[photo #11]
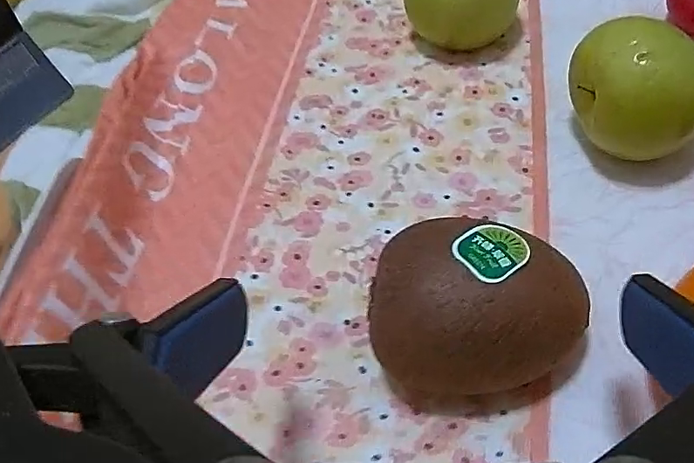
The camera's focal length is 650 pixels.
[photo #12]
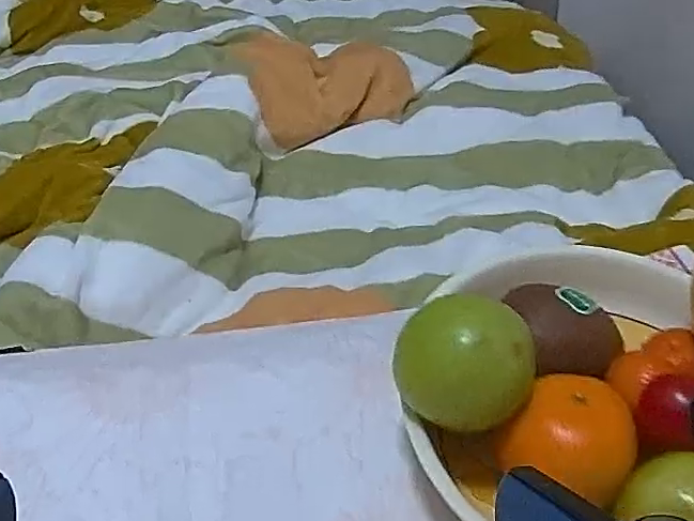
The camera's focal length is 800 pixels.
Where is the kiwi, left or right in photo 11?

right

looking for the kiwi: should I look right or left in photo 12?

right

